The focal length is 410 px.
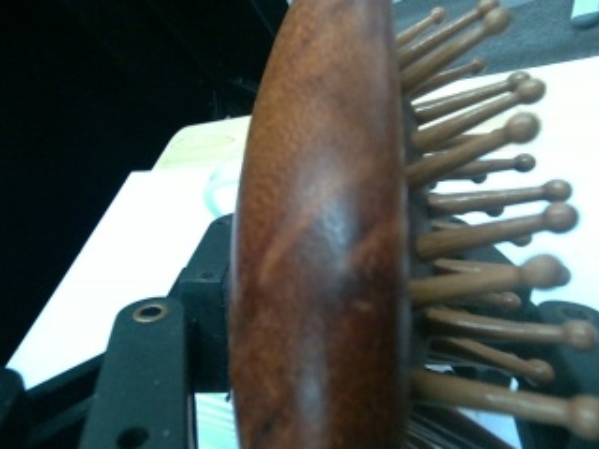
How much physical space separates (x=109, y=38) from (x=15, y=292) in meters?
0.717

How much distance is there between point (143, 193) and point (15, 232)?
28.83 inches

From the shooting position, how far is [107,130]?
113.7 cm

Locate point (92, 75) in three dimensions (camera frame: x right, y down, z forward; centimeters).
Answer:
(-55.4, -39.9, 108.0)

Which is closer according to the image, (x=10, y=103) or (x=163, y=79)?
(x=10, y=103)

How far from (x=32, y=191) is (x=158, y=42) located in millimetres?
560

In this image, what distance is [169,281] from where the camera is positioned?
1.219 ft

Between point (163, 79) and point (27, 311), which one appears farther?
point (163, 79)

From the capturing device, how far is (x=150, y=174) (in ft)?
1.683

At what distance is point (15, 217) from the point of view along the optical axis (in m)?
1.004

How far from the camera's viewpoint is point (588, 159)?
0.228 meters

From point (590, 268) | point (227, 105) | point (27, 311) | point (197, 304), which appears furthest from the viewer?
point (227, 105)

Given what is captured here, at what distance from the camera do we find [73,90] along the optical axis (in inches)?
41.39

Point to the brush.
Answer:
[322, 244]

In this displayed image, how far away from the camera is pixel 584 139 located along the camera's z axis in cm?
25.3

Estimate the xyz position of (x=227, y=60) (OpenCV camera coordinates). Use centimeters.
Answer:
(-24.5, -55.8, 138.0)

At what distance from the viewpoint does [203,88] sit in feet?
4.470
